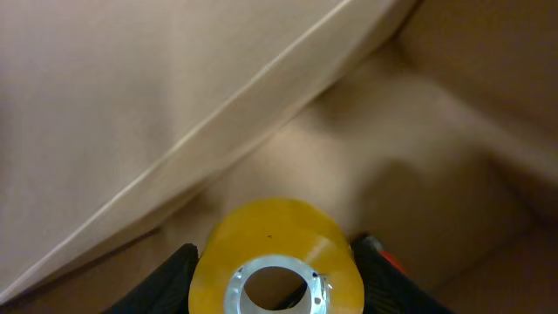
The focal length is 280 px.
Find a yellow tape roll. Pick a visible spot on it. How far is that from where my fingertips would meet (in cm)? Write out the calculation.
Where the fingertips would meet: pixel (276, 258), depth ≈ 9.5 cm
Yellow tape roll: pixel (275, 234), depth ≈ 7.3 cm
Ahead = object depth - fingertip depth = 7.3 - 9.5 = -2.2 cm
Right of the fingertips ≈ 0.0 cm
Down from the fingertips ≈ -1.4 cm
Distance = √(ahead² + right² + down²) = √((-2.2)² + 0.0² + (-1.4)²) = 2.6 cm
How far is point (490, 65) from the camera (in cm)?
11.2
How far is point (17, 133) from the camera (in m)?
0.094
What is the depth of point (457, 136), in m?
0.160
